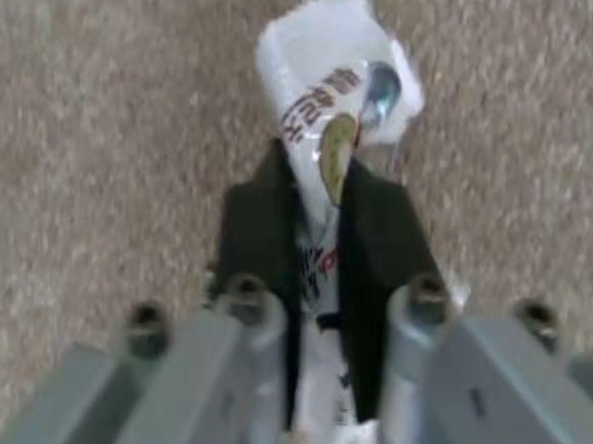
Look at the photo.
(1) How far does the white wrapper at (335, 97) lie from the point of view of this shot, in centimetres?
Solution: 13.1 cm
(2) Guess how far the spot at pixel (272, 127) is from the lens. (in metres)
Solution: 0.161 m
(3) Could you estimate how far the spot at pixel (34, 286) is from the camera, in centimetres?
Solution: 16.5 cm
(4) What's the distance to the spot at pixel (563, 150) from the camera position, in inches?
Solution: 6.3 in
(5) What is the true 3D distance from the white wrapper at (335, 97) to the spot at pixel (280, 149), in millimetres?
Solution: 18 mm
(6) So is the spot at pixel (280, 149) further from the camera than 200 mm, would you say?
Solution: No
